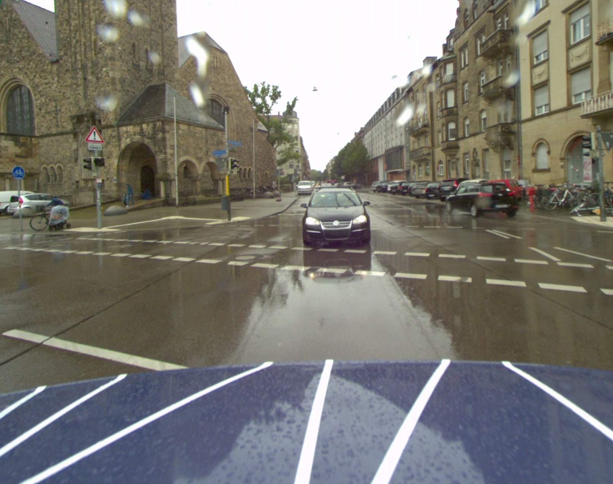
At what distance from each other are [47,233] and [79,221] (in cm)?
498

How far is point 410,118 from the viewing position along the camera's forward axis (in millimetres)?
51769

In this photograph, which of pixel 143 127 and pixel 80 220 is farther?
pixel 143 127

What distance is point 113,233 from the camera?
15.5 meters

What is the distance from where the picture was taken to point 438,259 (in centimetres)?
727

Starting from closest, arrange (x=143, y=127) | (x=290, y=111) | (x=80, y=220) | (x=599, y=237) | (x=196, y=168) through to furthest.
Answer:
(x=599, y=237) < (x=80, y=220) < (x=143, y=127) < (x=196, y=168) < (x=290, y=111)

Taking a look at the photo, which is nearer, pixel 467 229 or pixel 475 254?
pixel 475 254

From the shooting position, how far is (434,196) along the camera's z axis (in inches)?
1076

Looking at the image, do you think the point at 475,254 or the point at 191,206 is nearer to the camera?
the point at 475,254

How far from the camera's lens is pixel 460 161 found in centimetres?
3503

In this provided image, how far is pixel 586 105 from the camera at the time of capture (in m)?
16.5

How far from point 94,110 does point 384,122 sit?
58.0m

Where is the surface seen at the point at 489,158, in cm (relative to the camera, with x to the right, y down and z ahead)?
(1669, -754, 2939)

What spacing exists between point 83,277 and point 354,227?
5900 mm

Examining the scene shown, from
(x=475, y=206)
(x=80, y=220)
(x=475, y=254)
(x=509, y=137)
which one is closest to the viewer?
(x=475, y=254)

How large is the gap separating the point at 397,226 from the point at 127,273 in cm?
873

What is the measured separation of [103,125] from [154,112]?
5.13 m

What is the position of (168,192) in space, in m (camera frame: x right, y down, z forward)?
(-10.31, -3.89, 26.66)

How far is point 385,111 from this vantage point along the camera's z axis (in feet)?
235

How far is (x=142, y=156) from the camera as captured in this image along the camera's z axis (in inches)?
1188

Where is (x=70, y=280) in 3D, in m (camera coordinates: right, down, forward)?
(-4.53, 0.69, 7.24)

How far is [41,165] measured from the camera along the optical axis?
1295 inches

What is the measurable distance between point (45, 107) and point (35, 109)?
1.52 m
